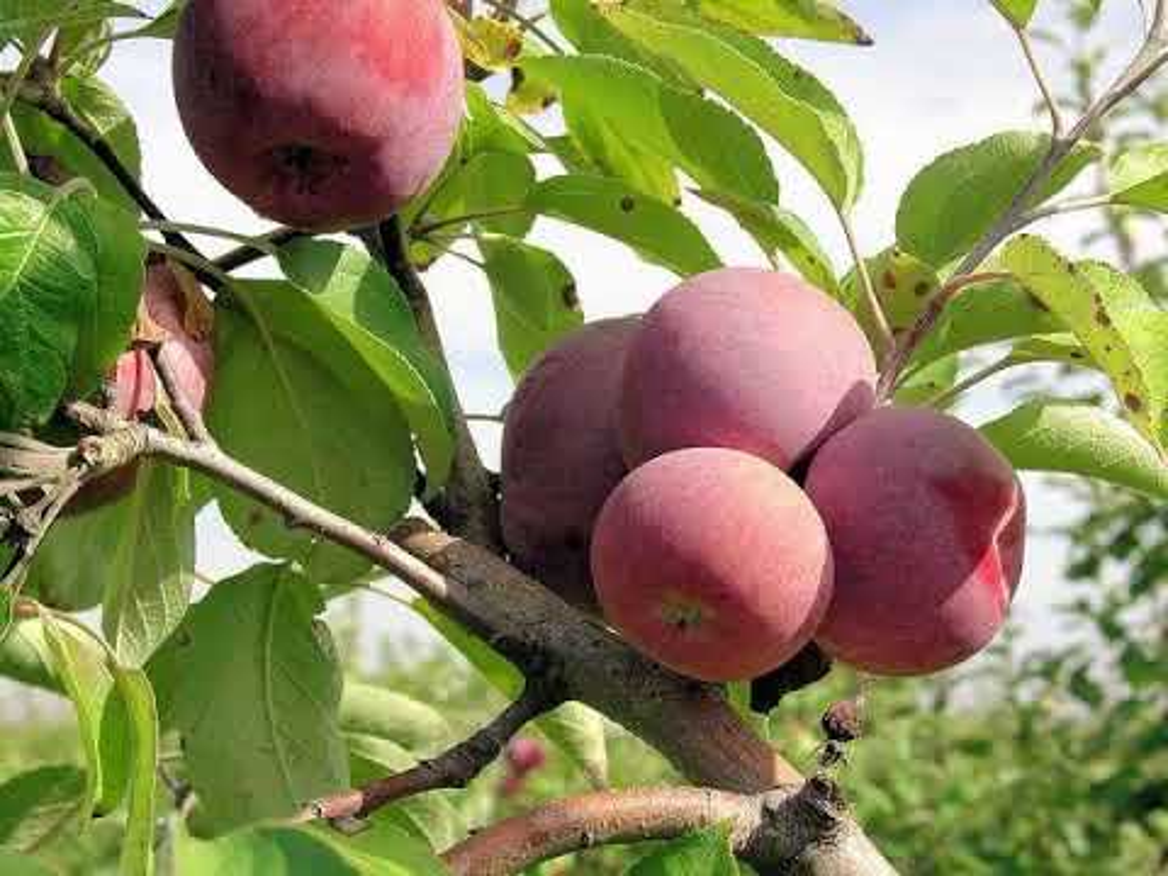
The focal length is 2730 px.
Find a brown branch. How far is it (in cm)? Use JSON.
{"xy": [468, 463], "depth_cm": 77.0}
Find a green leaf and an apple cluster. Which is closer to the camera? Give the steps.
Green leaf: pixel (307, 427), depth ≈ 77.1 cm
Apple cluster: pixel (755, 487), depth ≈ 67.5 cm
Comparison: 67.5 < 77.1
Answer: apple cluster
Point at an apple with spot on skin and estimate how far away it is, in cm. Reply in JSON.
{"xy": [563, 456], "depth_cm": 74.3}
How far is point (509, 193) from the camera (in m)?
0.84
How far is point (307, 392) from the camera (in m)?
0.77
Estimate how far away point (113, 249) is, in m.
0.68
